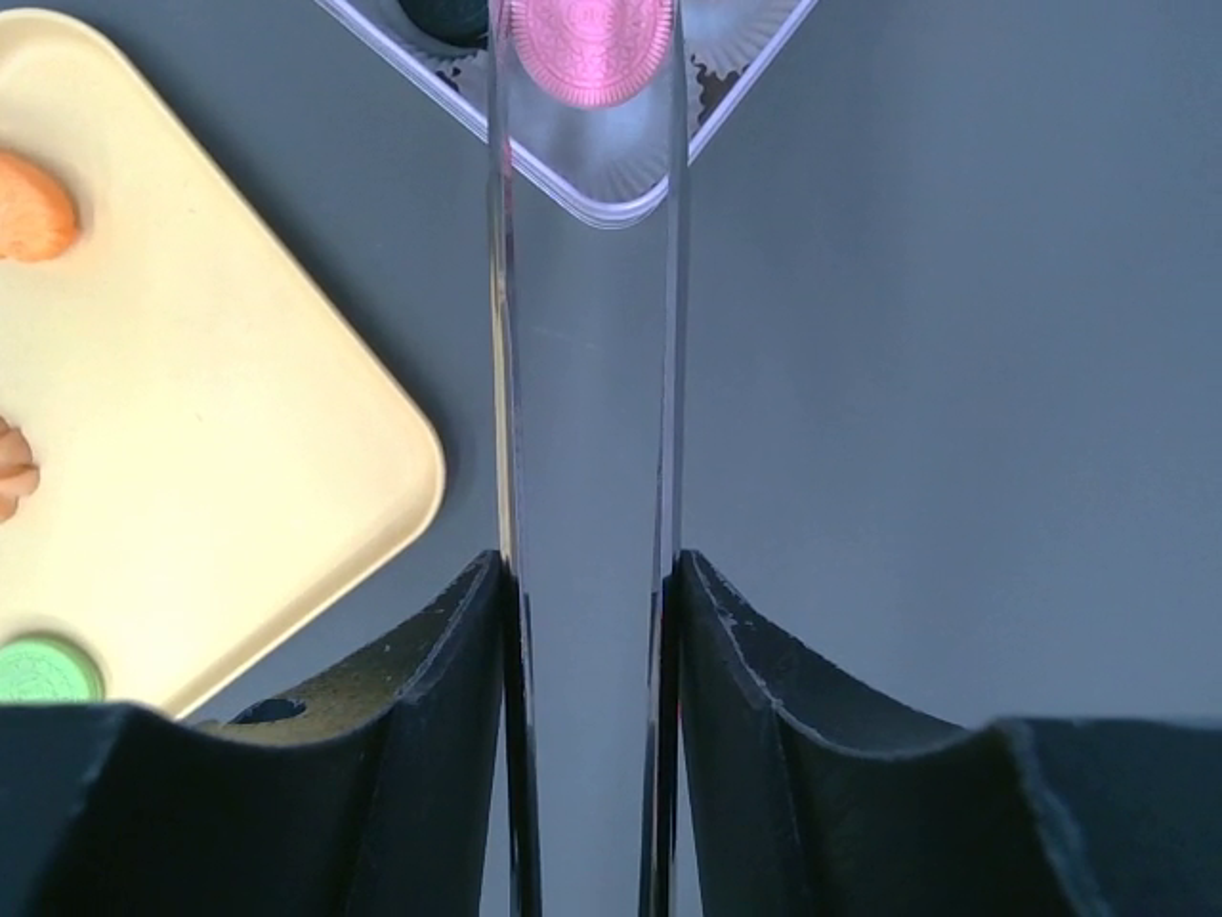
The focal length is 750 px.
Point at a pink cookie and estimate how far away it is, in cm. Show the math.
Pixel: (592, 52)
Edge pixels: (520, 54), (665, 54)
Size in pixels = 665 - 520 = 145 px
True size ≈ 2.9 cm
Distance from the camera = focal length * true size / size in pixels = 750 * 2.9 / 145 = 15.0 cm
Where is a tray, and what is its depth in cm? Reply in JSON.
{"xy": [239, 467], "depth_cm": 28.7}
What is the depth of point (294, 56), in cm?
25.7
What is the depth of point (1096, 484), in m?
0.300
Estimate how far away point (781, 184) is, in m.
0.271
